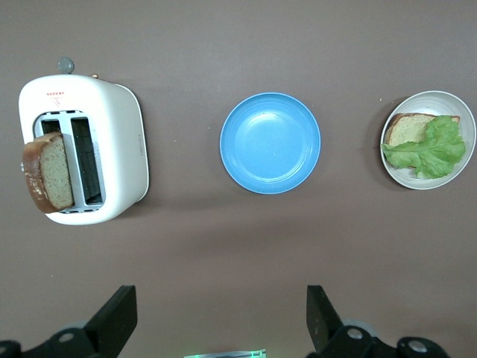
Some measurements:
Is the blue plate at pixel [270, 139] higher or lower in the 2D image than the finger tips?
Higher
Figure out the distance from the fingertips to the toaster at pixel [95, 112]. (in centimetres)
Around 35.5 cm
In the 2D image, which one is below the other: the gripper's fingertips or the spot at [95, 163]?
The gripper's fingertips
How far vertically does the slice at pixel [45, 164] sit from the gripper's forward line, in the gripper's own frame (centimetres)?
Up by 6.7 cm
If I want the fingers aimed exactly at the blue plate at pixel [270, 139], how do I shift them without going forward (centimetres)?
Right by 7.0 cm / up by 11.0 cm
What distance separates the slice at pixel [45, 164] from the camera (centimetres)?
Around 37.3 cm
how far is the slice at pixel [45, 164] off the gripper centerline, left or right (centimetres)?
Left by 24.5 cm
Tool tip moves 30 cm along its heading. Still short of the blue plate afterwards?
Yes
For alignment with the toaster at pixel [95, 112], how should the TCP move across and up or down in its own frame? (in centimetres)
Left by 19.9 cm / up by 14.0 cm
